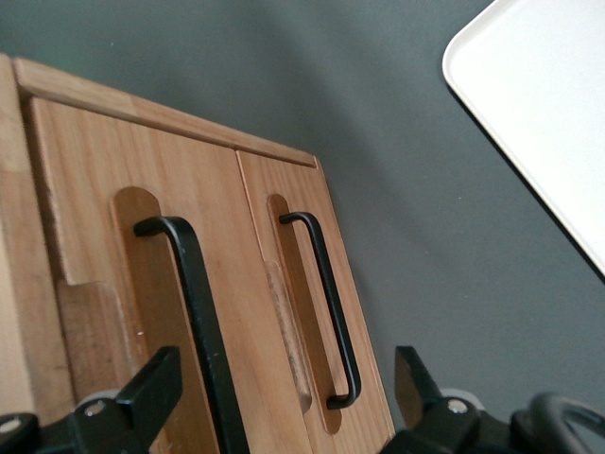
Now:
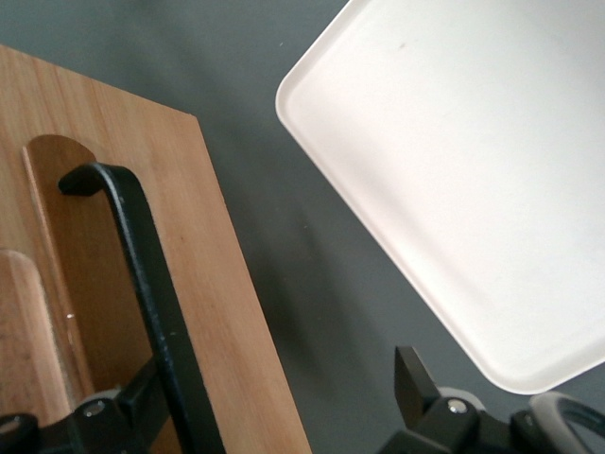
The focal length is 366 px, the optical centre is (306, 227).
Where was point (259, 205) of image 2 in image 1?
[407, 169]
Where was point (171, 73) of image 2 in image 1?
[312, 20]
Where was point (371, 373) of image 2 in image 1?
[527, 356]
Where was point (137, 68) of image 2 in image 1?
[270, 13]
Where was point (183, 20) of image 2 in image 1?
out of view
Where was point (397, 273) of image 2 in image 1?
[575, 252]
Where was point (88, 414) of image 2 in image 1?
on the gripper
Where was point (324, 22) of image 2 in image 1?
out of view
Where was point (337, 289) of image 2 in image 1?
[495, 265]
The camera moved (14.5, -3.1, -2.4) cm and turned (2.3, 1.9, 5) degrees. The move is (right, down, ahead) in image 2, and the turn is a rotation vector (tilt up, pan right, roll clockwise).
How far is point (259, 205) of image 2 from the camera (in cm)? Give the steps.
Same point in image 1: (407, 169)
Lens distortion: small
With the camera's turn undone = (407, 169) rotated by (-2.3, -1.9, -5) degrees = (389, 176)
Disparity in x = 389 − 259 = 130 px
Pixels from centre = 389 − 306 = 83 px
Depth = (focal length × move right − pixels from centre × move ahead) / disparity = (366 × 14.5 − 83 × (-2.4)) / 130 = (5307 − (-199.2)) / 130 = 5506.2 / 130 = 42.4 cm
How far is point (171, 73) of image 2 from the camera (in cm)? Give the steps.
Same point in image 1: (312, 20)
Lens distortion: small
With the camera's turn undone = (312, 20) rotated by (-2.3, -1.9, -5) degrees = (283, 40)
Disparity in x = 283 − 171 = 112 px
Pixels from centre = 283 − 306 = -23 px
Depth = (focal length × move right − pixels from centre × move ahead) / disparity = (366 × 14.5 − (-23) × (-2.4)) / 112 = (5307 − 55.2) / 112 = 5251.8 / 112 = 46.9 cm
